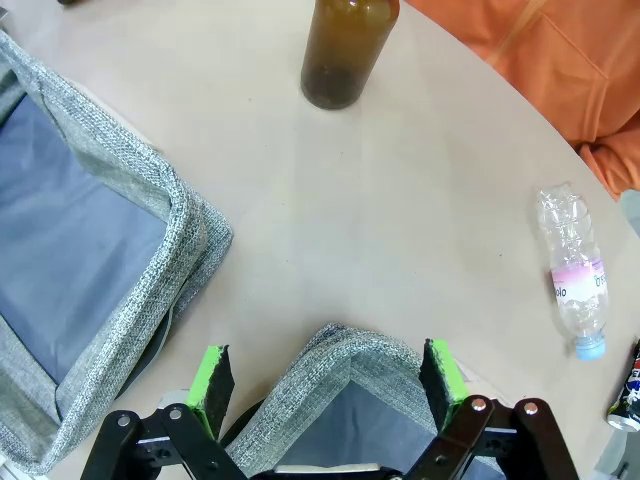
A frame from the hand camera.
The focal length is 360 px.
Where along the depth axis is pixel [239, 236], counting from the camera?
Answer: About 26.5cm
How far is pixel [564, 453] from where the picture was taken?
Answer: About 6.6cm
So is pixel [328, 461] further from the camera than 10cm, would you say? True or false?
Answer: True
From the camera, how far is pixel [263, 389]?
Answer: About 25.0cm
